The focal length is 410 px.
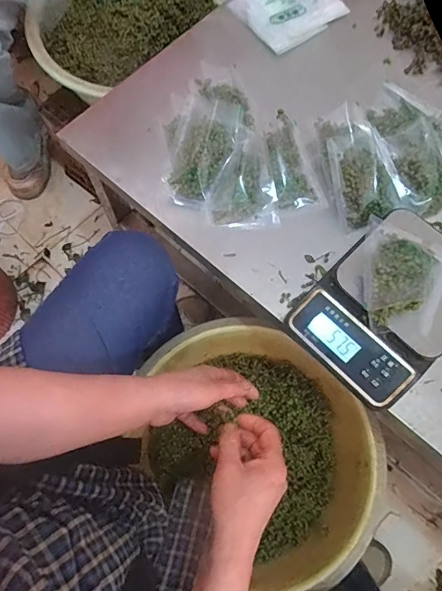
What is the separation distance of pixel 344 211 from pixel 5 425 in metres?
0.48

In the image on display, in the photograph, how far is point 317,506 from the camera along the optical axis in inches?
24.83

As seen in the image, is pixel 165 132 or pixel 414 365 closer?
pixel 414 365

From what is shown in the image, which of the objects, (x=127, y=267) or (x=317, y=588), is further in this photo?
(x=317, y=588)

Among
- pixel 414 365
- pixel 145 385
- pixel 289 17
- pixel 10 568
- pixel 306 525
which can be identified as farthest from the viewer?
pixel 289 17

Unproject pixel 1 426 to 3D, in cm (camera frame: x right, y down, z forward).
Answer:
(-19.6, 11.7, 36.2)

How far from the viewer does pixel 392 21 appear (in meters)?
0.70

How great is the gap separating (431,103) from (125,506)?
0.72 metres

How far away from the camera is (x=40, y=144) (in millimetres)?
1017

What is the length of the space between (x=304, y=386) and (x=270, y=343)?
3.34 inches

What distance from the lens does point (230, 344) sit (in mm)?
674

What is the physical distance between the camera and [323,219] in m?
0.57

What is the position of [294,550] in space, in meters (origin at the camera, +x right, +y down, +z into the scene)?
(0.105, 0.363, 0.598)

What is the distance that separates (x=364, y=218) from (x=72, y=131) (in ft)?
1.44

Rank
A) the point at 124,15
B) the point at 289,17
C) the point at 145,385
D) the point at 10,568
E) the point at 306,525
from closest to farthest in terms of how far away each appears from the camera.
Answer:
the point at 10,568
the point at 145,385
the point at 306,525
the point at 289,17
the point at 124,15

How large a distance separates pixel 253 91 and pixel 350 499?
0.60 m

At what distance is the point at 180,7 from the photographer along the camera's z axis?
2.621 ft

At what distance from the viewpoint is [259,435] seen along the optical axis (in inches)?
17.70

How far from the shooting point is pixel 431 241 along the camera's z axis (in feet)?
1.68

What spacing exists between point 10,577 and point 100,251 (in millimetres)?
324

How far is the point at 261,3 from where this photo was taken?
27.07 inches

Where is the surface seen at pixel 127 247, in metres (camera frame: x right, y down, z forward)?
(-0.110, -0.056, 0.477)

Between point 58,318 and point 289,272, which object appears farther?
point 289,272
